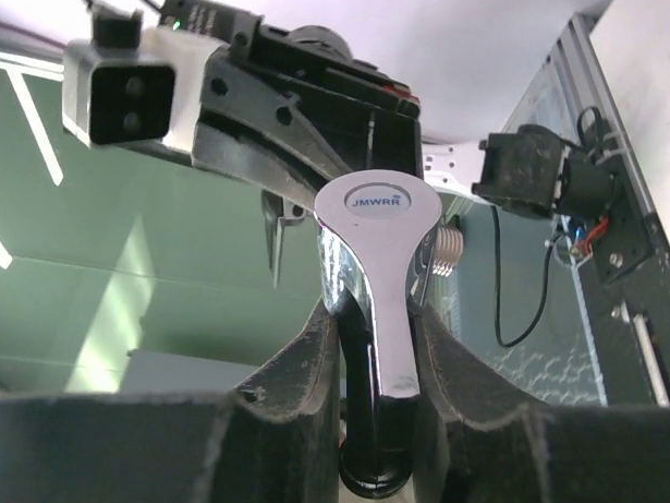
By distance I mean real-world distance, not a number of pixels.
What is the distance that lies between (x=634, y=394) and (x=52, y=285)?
6.592 ft

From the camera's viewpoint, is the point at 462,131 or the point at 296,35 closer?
the point at 296,35

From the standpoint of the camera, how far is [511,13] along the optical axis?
649 millimetres

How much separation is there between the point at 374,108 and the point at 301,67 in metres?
0.039

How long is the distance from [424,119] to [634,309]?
0.513 metres

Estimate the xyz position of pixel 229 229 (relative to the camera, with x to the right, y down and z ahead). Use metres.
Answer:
(-0.336, -0.071, 1.561)

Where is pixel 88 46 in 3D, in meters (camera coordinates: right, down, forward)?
(-0.102, -0.086, 0.206)

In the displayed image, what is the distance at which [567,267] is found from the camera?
1.787ft

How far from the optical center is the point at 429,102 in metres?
0.792

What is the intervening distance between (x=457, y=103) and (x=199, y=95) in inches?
26.00

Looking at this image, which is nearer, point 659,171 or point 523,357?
point 659,171

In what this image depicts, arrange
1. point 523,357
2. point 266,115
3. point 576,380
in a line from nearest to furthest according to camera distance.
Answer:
point 266,115, point 576,380, point 523,357

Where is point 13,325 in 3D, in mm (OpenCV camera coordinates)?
(-1397, 324, 2201)

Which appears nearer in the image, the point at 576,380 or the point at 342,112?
the point at 342,112

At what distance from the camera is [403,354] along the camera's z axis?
0.086 meters

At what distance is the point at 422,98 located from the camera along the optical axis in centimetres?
78.8

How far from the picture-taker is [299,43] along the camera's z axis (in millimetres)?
222

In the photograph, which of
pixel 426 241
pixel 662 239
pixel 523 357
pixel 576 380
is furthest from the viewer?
pixel 523 357

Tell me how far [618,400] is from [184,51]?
0.458 meters

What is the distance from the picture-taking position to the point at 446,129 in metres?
0.836

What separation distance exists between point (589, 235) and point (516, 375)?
0.229 meters

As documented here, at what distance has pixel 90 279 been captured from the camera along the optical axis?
6.072ft

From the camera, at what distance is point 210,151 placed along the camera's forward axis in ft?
0.744
